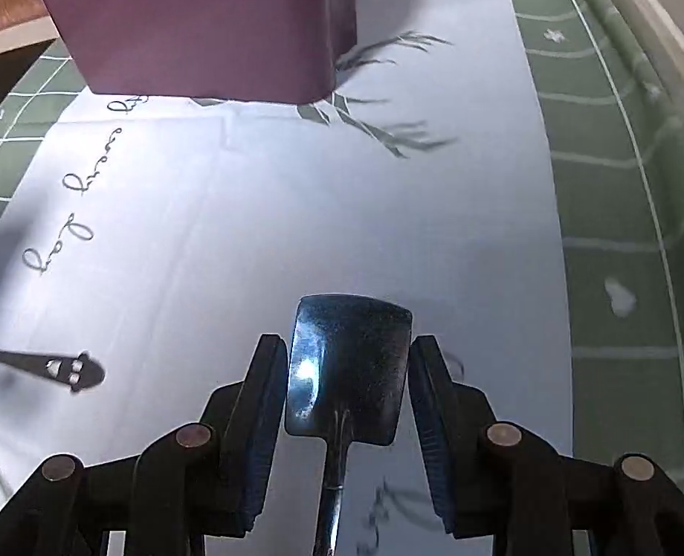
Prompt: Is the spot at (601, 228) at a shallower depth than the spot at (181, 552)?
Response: no

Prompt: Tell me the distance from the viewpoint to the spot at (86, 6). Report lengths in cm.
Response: 19.3

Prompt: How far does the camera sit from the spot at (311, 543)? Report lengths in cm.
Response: 12.8

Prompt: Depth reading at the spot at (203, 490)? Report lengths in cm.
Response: 7.2

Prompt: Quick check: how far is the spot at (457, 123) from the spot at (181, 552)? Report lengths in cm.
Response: 21.0

